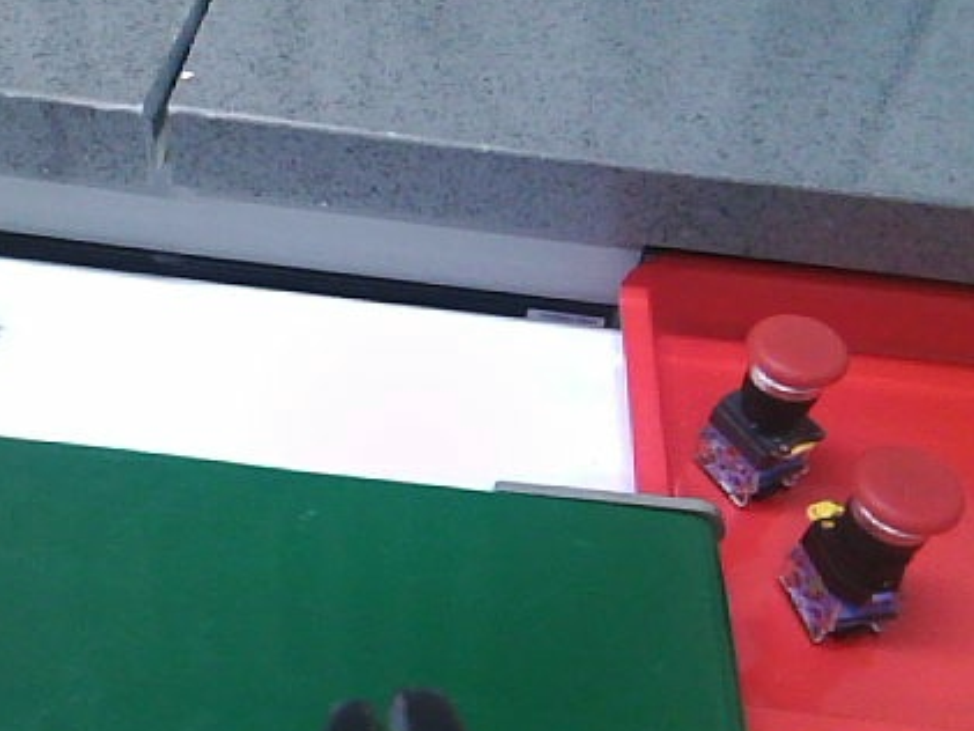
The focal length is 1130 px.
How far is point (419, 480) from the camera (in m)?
0.479
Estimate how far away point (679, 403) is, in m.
0.517
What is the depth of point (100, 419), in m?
0.487
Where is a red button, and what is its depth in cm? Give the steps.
Pixel: (797, 352)
Edge pixels: (770, 317), (822, 387)
Apparent size = √((822 − 770)² + (387 − 317)²) = 87 px
Physical size ≈ 3.5 cm
Distance = focal length × physical size ÷ apparent size = 1130 × 3.5 ÷ 87 = 45.5 cm
